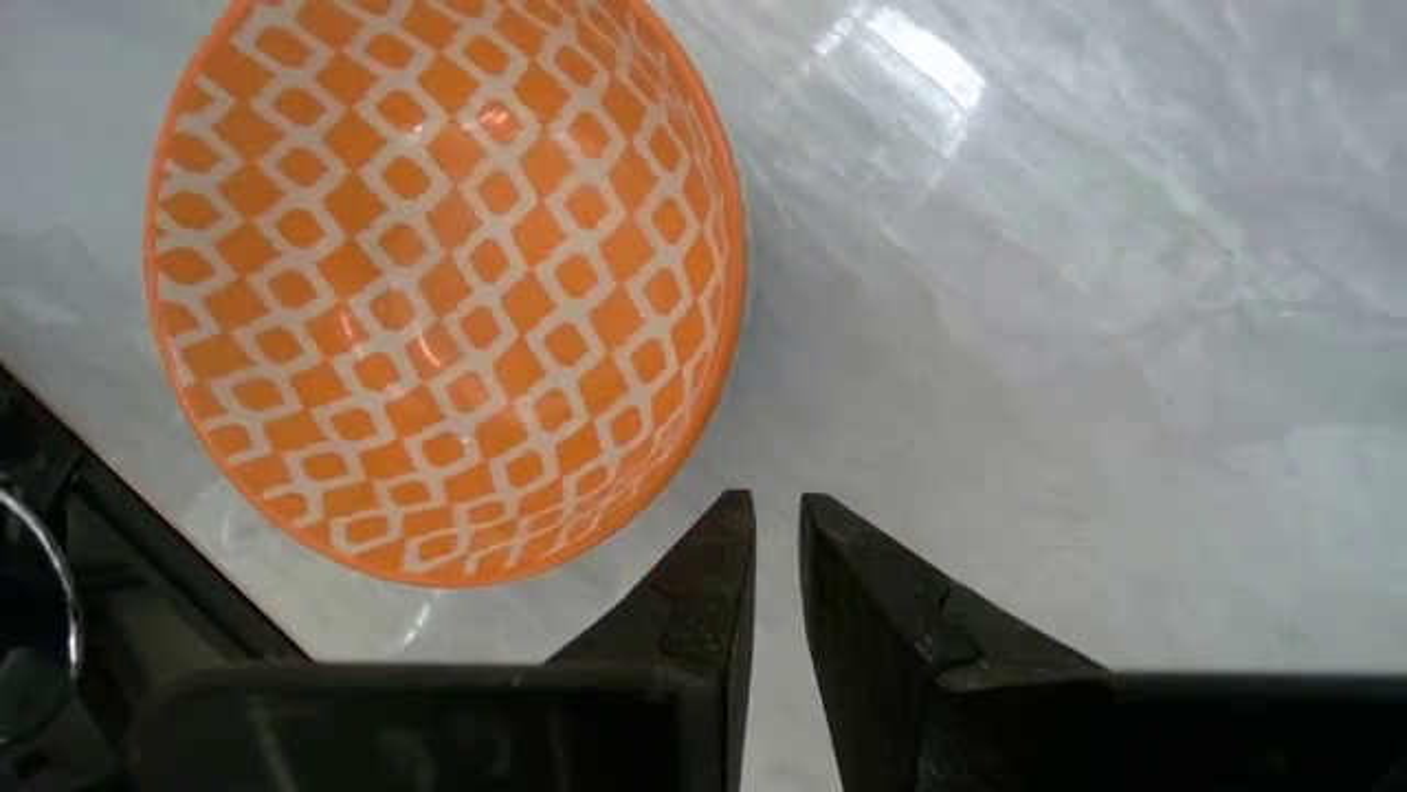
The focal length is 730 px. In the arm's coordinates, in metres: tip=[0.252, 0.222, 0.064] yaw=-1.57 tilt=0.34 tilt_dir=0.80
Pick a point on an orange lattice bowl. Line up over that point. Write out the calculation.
Orange lattice bowl: pixel (447, 251)
Spot straight below the gripper: (838, 448)
Gap right in the image: about -0.095 m
Gap up in the image: about 0.048 m
Image right, in the arm's axes = (cos(yaw), sin(yaw)) = (cos(-1.57), sin(-1.57)) = (0.001, -1.000)
Image up, in the arm's axes = (-sin(yaw), cos(yaw)) = (1.000, 0.001)
Move = gap right * image right + gap up * image up = -0.095 * (0.001, -1.000) + 0.048 * (1.000, 0.001) = (0.048, 0.095) m
Target = tip + move = (0.252, 0.222) + (0.048, 0.095) = (0.300, 0.317) m
Length of the move = sqrt(0.048^2 + 0.095^2) = 0.106 m
Lined up already (within 0.02 m)? 0.106 >= 0.02, so no
